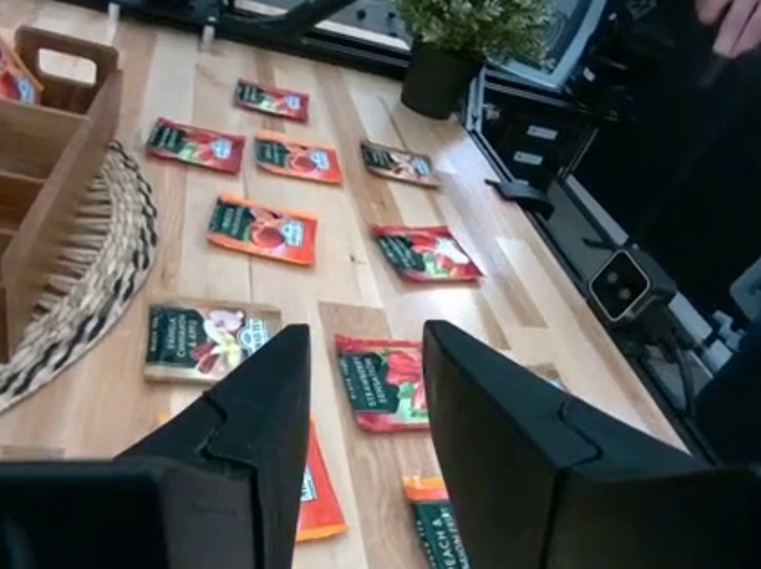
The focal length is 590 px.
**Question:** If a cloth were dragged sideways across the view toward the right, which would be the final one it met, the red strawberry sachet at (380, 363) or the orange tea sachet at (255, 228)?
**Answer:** the red strawberry sachet

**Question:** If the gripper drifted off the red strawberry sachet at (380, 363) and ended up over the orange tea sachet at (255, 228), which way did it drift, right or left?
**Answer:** left

